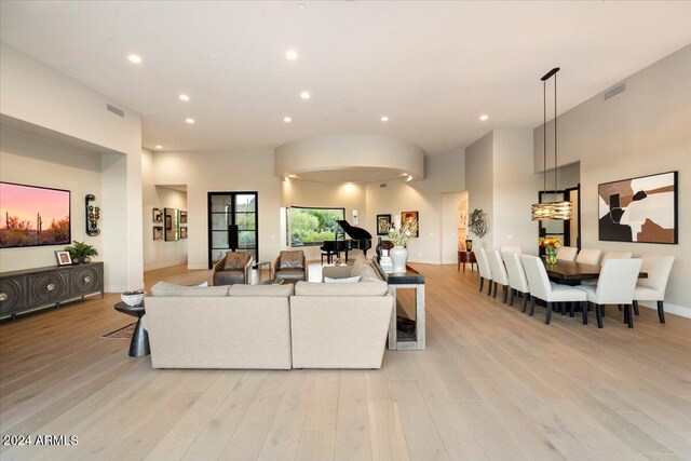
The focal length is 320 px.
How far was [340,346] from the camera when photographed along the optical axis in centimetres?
306

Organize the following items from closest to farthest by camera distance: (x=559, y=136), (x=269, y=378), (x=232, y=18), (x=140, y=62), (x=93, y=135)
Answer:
1. (x=269, y=378)
2. (x=232, y=18)
3. (x=140, y=62)
4. (x=93, y=135)
5. (x=559, y=136)

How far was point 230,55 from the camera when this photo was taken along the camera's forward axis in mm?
4656

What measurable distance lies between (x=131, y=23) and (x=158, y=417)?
173 inches

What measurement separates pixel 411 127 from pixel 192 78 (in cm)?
510

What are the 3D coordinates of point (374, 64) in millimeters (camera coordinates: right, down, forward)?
(442, -2567, 4926)

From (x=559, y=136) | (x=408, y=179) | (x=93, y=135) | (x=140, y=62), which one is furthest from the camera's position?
(x=408, y=179)

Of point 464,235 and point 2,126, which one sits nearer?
point 2,126

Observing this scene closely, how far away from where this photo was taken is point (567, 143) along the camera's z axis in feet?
23.6

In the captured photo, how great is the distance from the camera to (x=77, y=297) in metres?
5.81

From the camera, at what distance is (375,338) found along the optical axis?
3.05 metres

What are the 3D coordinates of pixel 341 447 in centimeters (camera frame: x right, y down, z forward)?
(-2, 138, 203)

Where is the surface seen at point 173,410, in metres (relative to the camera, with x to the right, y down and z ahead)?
(-1.33, 1.39, 2.46)

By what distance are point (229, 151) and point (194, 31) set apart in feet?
21.9

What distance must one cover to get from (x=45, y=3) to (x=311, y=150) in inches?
232

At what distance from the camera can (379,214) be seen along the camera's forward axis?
1322cm

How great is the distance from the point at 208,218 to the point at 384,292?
8.84 metres

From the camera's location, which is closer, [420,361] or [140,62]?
[420,361]

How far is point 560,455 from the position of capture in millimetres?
1954

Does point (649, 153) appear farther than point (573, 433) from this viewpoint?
Yes

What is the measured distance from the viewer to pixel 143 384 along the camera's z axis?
2889 mm

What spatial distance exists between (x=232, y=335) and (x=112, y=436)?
3.64 feet

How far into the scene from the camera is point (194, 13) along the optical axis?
3.71m
